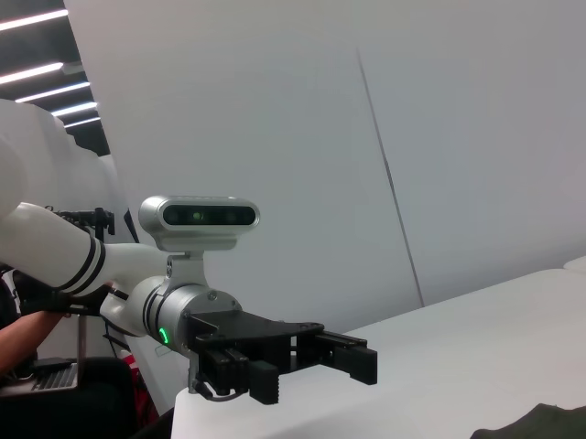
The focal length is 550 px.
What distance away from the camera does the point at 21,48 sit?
12.449 ft

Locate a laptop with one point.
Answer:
(41, 375)

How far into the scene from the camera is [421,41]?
869 mm

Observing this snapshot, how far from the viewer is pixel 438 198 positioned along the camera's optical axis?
2.944 feet

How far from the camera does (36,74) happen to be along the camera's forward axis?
3908 mm

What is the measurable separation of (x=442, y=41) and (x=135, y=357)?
1.443 m

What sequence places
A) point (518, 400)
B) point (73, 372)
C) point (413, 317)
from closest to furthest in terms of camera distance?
point (518, 400), point (413, 317), point (73, 372)

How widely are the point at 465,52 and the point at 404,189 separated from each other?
0.766 ft

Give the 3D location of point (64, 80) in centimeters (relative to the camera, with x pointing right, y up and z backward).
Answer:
(-165.5, 99.8, -396.8)

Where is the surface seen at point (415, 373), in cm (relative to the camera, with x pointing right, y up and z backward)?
(12.8, -16.6, -60.9)

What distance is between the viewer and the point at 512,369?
556mm

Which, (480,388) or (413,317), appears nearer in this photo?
(480,388)

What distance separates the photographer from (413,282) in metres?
0.905

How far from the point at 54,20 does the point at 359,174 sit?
3.624 meters

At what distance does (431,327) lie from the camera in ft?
2.417

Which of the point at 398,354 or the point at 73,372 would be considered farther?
the point at 73,372

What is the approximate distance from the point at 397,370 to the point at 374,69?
470mm

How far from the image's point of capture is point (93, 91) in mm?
800
